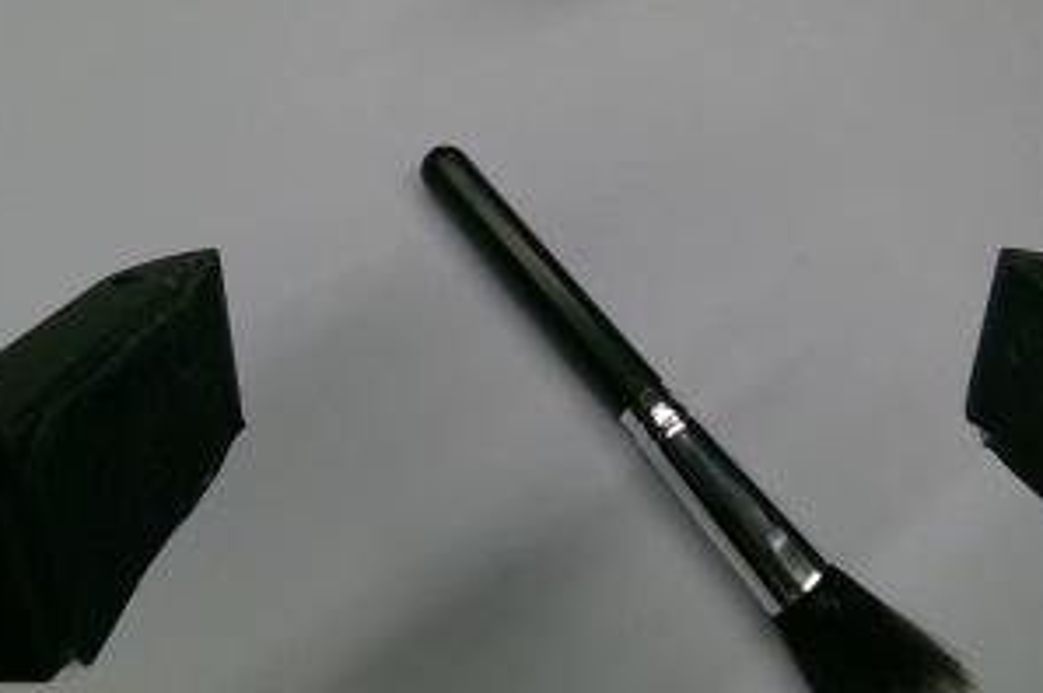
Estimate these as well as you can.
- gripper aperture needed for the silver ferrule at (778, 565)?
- 1.3 centimeters or so.
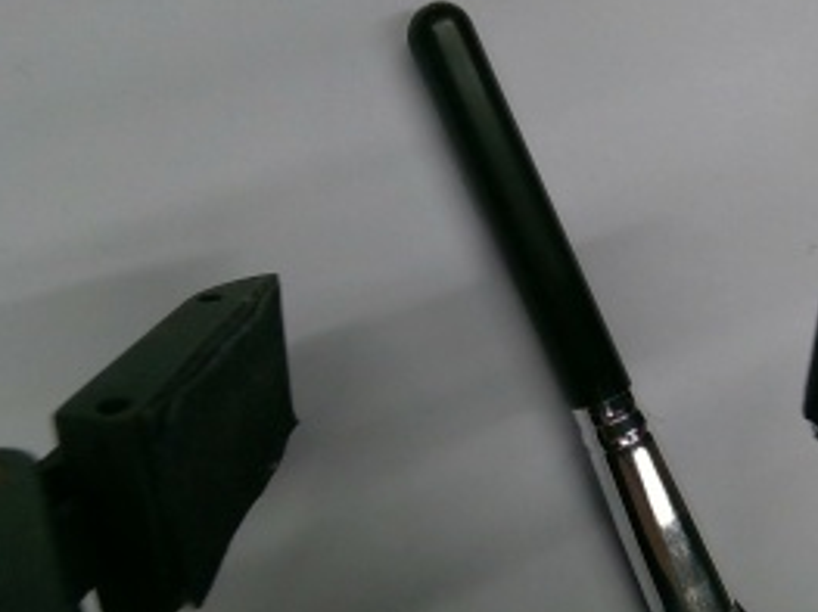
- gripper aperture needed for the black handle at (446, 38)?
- 1.1 centimeters or so.
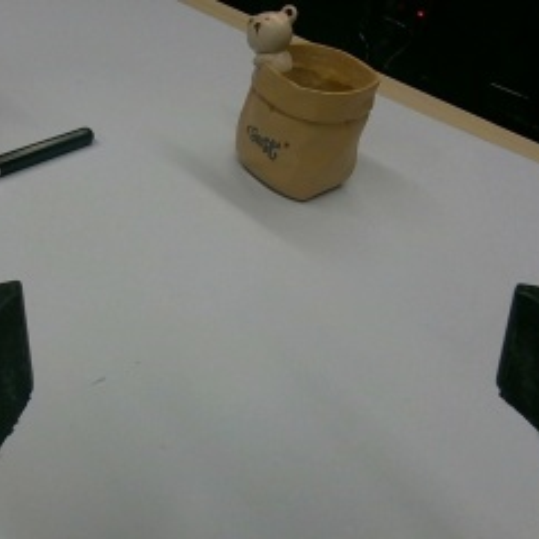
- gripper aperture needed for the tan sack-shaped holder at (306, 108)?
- 7.4 centimeters or so.
